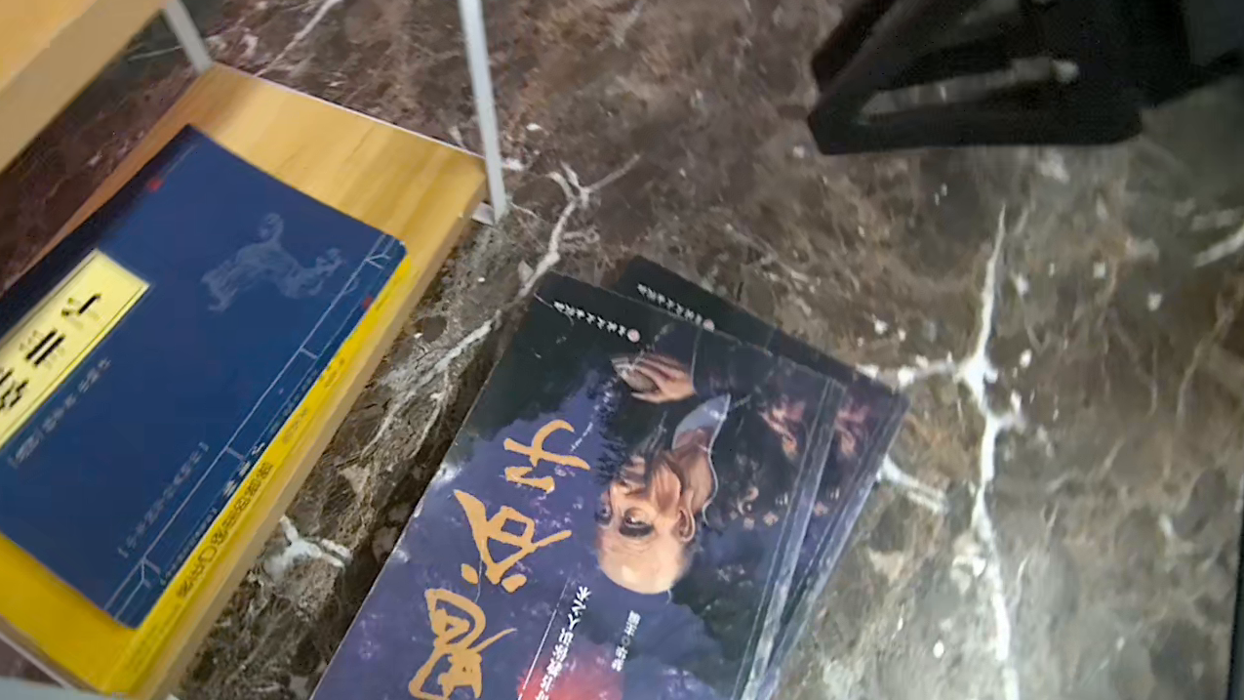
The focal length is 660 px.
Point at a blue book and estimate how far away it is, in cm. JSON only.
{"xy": [97, 415], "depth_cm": 27.1}
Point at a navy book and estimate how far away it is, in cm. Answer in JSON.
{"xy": [871, 411], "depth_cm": 29.3}
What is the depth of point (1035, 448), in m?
0.30
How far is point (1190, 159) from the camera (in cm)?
35.7
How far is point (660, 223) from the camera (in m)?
0.37
